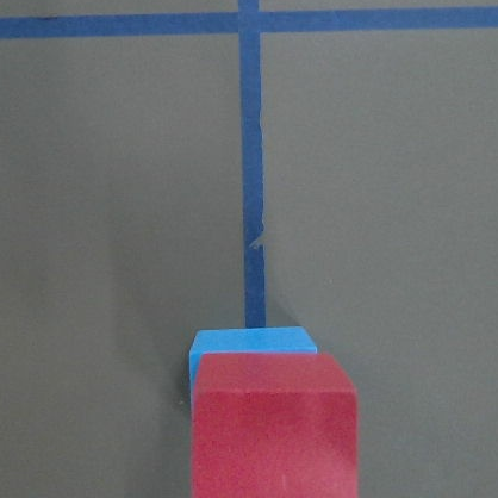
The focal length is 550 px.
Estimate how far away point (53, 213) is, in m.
0.262
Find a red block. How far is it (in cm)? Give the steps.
Pixel: (274, 414)
Edges: (193, 425), (356, 425)
Apparent size = 356 - 193 = 163 px
Real size ~ 5.0 cm
Depth = focal length * real size / apparent size = 550 * 5.0 / 163 = 16.9 cm
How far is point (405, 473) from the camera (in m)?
0.261
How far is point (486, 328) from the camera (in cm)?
26.2
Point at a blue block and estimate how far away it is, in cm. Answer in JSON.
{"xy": [255, 340], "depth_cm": 23.2}
